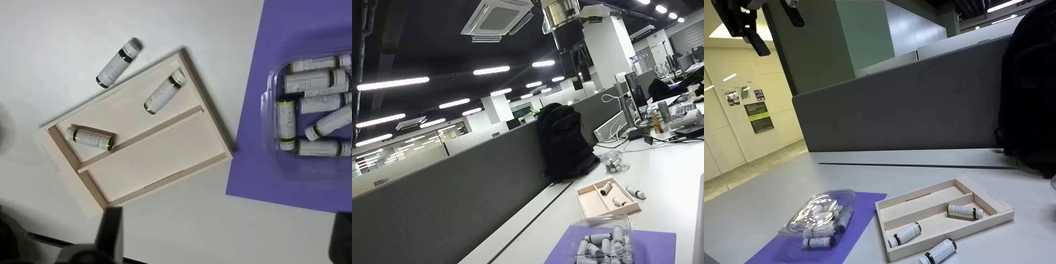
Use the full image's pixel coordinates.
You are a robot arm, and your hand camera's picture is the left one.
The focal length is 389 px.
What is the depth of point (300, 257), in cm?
69.9
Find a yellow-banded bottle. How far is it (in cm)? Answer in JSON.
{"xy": [94, 138], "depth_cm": 63.3}
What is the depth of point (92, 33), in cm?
57.9
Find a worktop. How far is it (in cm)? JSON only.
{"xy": [27, 40], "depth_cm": 60.2}
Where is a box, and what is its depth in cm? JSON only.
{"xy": [155, 164], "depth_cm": 65.6}
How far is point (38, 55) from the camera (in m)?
0.610
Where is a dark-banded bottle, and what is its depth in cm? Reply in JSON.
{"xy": [162, 94], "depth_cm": 58.0}
